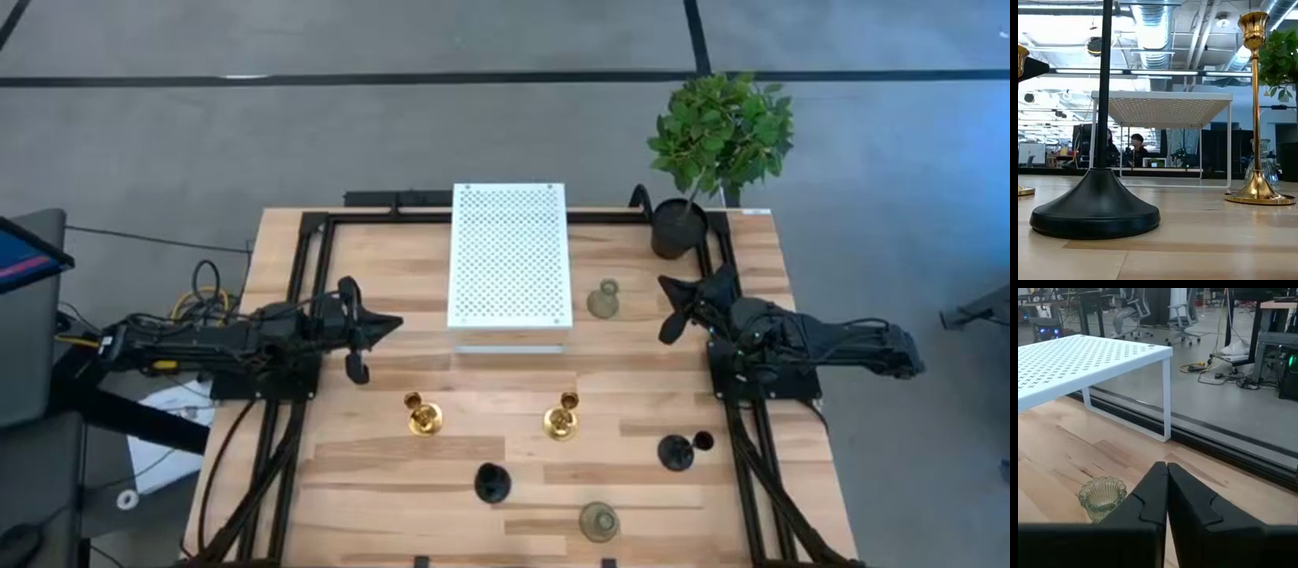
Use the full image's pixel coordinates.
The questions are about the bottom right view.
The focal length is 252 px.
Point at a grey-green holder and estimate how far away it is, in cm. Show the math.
Location: (1101, 497)
Endpoints: (1085, 509), (1119, 479)
Size in the image = √((1119 − 1085)² + (509 − 479)²) = 45 px
Real size ≈ 3.8 cm
Depth = focal length × real size ÷ size in the image = 252 × 3.8 ÷ 45 = 21.3 cm
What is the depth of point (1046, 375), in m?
0.269
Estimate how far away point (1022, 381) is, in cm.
25.5
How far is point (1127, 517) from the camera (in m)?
0.060
